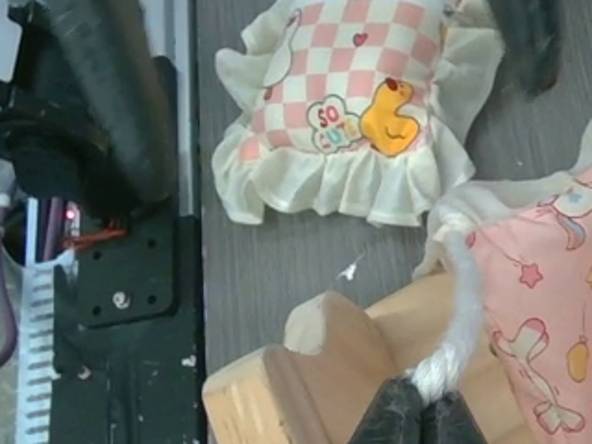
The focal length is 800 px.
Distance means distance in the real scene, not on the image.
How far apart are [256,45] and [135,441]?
0.882ft

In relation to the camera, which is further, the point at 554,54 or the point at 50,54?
the point at 50,54

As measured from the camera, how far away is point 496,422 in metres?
0.347

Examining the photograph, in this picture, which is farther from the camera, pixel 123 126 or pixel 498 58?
pixel 498 58

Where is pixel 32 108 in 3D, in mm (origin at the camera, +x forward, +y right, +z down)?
(461, -135, -58)

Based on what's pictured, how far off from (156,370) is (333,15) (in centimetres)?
24.9

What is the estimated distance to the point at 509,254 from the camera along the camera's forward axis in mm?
291

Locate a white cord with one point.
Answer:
(457, 296)

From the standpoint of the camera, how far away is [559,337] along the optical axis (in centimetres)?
29.7

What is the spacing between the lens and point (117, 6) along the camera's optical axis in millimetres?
133

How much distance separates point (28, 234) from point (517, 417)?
397 millimetres

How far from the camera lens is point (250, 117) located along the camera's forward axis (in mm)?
562

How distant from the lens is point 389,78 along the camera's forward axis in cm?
47.5

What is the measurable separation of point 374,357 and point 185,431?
0.733ft

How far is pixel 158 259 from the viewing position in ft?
1.816

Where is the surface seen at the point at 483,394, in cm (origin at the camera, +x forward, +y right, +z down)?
(35.3, 8.6, 7.9)

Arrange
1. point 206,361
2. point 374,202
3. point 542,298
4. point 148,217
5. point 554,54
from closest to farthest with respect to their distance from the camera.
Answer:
point 554,54 → point 542,298 → point 374,202 → point 206,361 → point 148,217

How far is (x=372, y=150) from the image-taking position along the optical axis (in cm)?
48.8
